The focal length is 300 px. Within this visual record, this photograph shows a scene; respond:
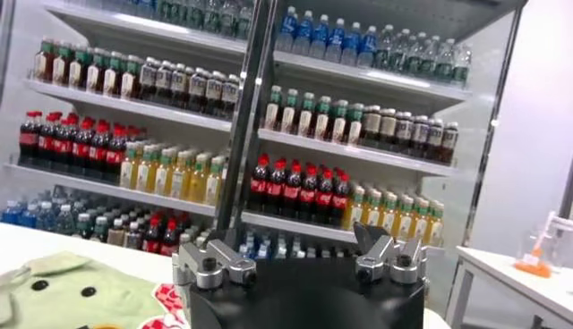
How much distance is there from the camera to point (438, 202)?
4.252 ft

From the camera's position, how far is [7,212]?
1.203 metres

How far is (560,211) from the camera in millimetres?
1858

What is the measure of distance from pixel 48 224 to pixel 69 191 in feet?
0.901

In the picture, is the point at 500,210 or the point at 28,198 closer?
the point at 28,198

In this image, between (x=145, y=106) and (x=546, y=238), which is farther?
(x=145, y=106)

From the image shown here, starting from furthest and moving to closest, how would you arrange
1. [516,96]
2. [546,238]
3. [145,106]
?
[516,96] → [145,106] → [546,238]

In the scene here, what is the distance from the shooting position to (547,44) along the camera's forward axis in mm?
1797

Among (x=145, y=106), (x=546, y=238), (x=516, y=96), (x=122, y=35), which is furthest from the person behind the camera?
(x=516, y=96)

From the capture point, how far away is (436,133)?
4.213 ft

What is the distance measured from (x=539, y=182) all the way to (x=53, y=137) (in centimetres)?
263.8

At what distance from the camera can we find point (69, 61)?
1.239 m

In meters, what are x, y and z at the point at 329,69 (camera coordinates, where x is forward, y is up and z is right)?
(1.238, 0.414, 0.164)

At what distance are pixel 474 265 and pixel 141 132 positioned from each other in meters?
1.491

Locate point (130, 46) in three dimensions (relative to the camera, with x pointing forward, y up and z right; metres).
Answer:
(1.509, 0.622, -0.818)

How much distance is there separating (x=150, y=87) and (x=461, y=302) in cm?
148.4

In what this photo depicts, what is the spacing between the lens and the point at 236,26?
1.274 meters

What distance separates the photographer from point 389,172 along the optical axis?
1597 mm

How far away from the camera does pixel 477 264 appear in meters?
0.985

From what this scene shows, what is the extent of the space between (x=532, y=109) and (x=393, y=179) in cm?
105.1

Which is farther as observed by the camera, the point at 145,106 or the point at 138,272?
the point at 145,106

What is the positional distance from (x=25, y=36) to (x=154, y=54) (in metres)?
0.492

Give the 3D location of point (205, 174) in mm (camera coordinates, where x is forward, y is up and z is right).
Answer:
(1252, -27, -356)
